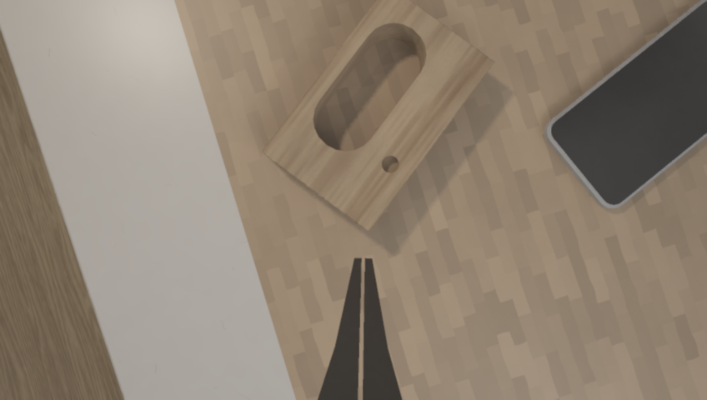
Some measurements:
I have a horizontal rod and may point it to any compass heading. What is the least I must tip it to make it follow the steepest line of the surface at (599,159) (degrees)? ~0 deg
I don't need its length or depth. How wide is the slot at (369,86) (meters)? ~0.04 m
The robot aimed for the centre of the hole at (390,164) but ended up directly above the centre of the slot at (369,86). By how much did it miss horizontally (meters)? ~0.05 m
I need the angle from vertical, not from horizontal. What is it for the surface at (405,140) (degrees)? ~90 deg
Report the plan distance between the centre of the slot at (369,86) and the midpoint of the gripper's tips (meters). ~0.10 m
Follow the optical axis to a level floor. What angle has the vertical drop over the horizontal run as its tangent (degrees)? ~87 deg
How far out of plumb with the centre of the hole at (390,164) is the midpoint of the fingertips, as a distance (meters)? ~0.05 m
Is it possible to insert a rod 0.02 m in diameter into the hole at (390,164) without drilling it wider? no
